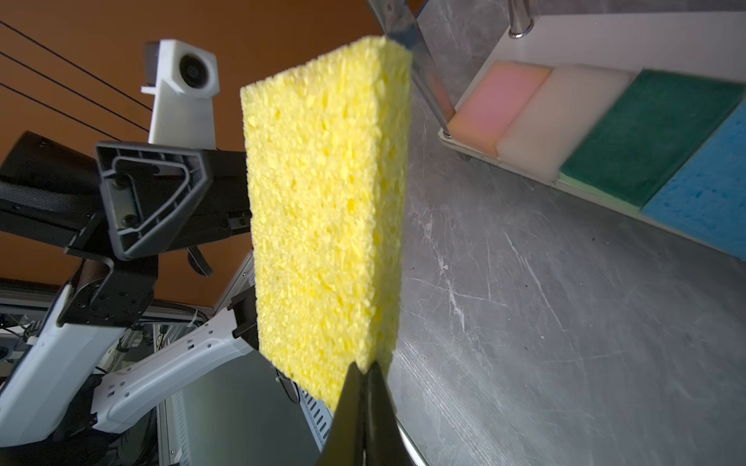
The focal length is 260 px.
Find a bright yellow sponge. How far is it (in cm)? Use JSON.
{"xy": [325, 113], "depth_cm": 8.2}
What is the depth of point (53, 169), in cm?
19.2
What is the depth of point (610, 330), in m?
0.268
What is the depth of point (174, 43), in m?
0.187
